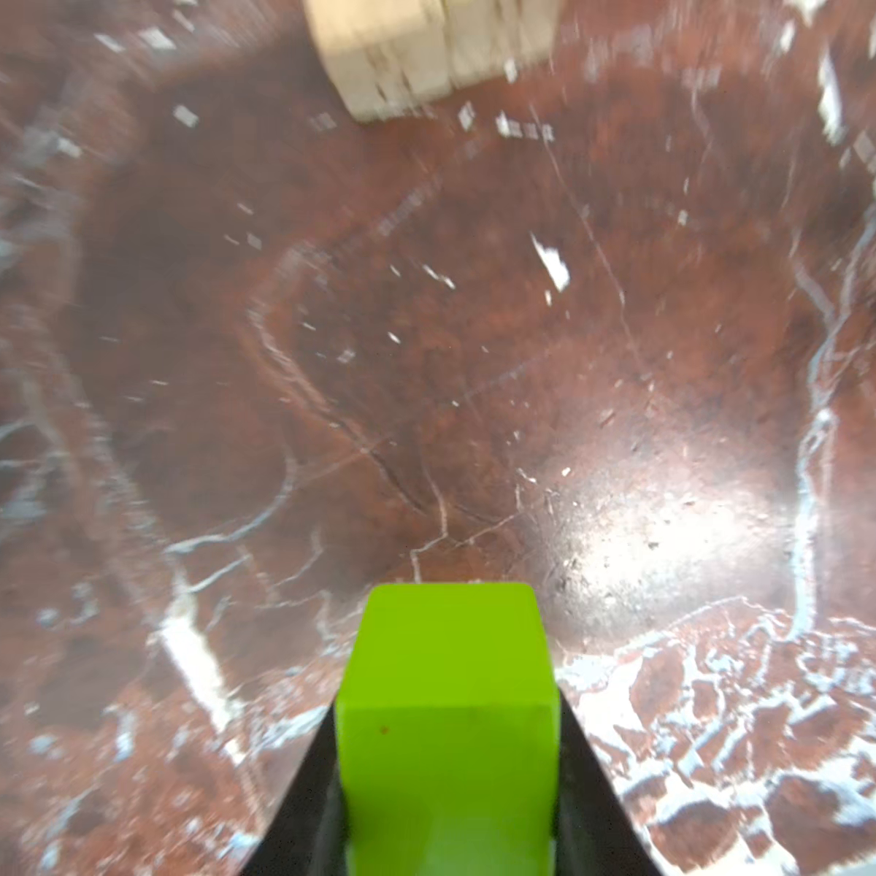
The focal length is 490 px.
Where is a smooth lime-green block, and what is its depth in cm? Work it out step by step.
Pixel: (450, 698)
Opposite edges: (336, 729), (559, 729)
Span in the image = 559 - 336 = 223 px
Actual span ≈ 3.0 cm
Depth = focal length · actual span / span in the image = 490 · 3.0 / 223 = 6.6 cm
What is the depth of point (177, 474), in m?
0.134
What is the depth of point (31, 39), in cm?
12.0
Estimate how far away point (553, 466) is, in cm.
13.1
